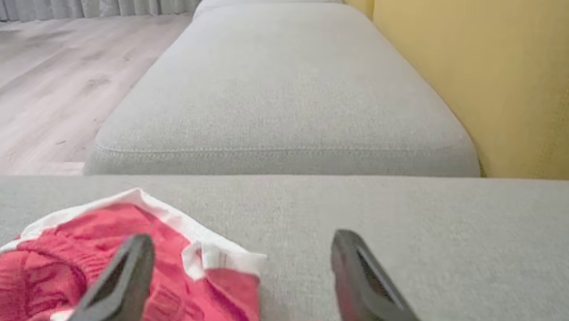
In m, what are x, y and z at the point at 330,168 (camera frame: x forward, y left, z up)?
(0.591, -0.060, -0.012)

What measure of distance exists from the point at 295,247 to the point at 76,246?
15.3cm

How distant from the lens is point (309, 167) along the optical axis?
23.20 inches

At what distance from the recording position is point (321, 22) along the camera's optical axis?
1196 millimetres

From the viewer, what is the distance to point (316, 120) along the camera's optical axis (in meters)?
0.63

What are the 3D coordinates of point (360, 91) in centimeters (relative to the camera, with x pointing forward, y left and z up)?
(71.0, -11.5, 10.4)

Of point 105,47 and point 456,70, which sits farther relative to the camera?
point 105,47

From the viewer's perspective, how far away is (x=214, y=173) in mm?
592

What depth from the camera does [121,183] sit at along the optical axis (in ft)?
1.41

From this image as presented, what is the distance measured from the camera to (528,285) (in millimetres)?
296

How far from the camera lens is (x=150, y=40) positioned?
2.77 m

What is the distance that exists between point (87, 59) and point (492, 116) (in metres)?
2.29

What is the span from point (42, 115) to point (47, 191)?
1441 mm

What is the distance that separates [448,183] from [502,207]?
0.06 meters

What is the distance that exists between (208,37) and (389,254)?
2.815 feet

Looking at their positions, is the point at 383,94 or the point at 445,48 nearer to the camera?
the point at 383,94

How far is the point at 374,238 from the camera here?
1.103 ft

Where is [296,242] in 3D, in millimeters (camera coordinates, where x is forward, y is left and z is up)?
(328, -9, -62)

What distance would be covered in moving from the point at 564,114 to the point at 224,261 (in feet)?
1.59

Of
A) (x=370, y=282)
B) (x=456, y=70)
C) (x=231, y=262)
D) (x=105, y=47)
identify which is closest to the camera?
(x=370, y=282)

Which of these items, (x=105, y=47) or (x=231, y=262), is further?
(x=105, y=47)

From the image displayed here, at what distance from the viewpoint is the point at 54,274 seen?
0.23 metres

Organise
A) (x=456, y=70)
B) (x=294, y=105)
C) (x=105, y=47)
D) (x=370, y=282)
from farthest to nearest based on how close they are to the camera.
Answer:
(x=105, y=47)
(x=456, y=70)
(x=294, y=105)
(x=370, y=282)
